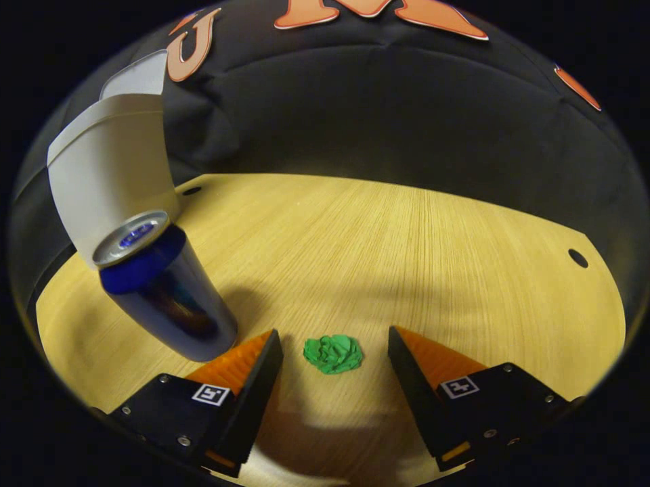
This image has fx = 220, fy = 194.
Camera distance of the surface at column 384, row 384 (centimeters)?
11.9 cm
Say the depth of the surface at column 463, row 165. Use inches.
12.5 in
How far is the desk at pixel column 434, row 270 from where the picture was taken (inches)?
8.3 in
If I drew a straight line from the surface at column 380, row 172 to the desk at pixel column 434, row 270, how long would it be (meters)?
0.288 m
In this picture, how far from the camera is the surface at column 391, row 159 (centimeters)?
38.0 cm
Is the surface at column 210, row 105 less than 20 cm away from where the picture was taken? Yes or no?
no
